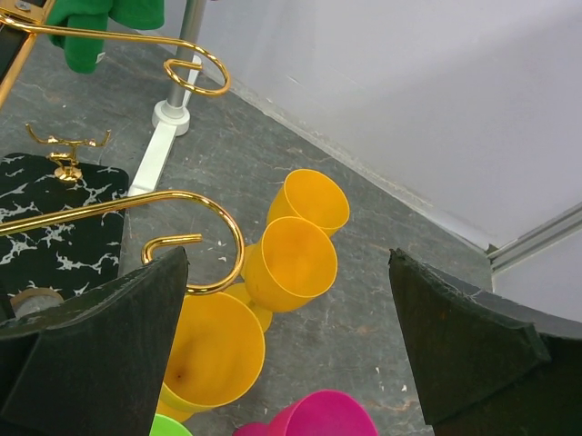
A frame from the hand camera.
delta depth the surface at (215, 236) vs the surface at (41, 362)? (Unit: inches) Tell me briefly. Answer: It's 17.5 in farther away.
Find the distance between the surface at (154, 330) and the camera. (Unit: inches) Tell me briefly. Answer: Around 4.5 in.
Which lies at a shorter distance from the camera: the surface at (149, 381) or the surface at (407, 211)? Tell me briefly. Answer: The closer one is the surface at (149, 381).
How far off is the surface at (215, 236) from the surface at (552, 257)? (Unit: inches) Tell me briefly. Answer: ~25.6 in
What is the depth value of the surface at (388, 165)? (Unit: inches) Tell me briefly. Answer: Its depth is about 28.8 in.
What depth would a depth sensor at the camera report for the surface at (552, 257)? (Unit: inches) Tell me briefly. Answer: Estimated at 27.2 in.
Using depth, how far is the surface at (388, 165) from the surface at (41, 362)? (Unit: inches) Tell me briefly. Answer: Approximately 28.6 in.
